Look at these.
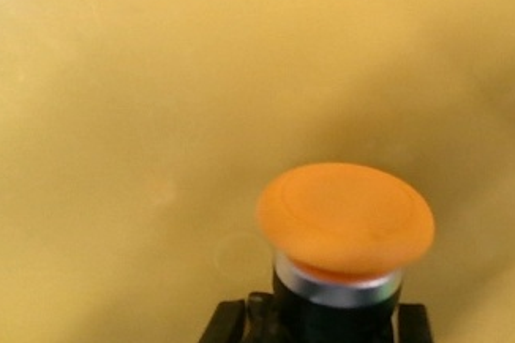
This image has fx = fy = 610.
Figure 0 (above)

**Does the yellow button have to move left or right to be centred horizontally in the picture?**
Left

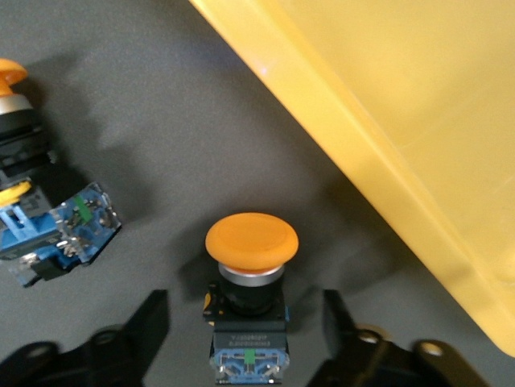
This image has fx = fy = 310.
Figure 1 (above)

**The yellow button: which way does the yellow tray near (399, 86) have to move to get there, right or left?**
Left

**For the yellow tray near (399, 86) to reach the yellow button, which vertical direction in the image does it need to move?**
Down

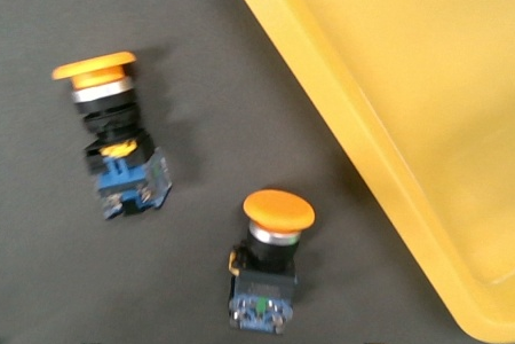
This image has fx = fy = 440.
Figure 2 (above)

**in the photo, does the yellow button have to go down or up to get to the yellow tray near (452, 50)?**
Up

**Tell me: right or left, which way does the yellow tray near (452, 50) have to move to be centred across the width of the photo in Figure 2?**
Left

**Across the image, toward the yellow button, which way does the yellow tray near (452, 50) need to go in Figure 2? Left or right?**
Left

